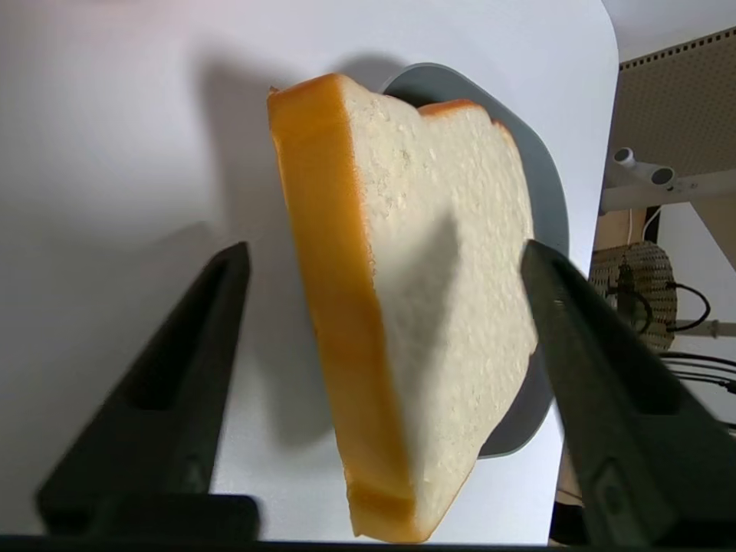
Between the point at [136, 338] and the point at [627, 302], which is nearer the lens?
point at [136, 338]
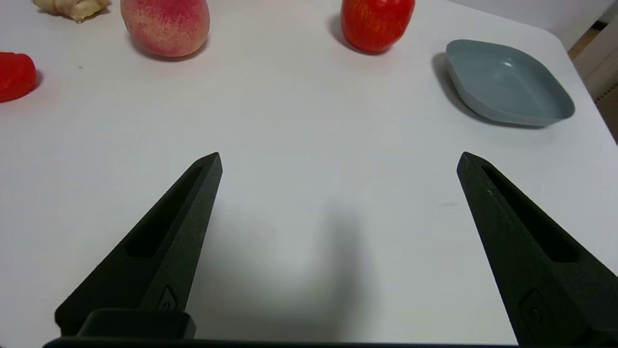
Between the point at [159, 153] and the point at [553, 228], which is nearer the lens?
point at [553, 228]
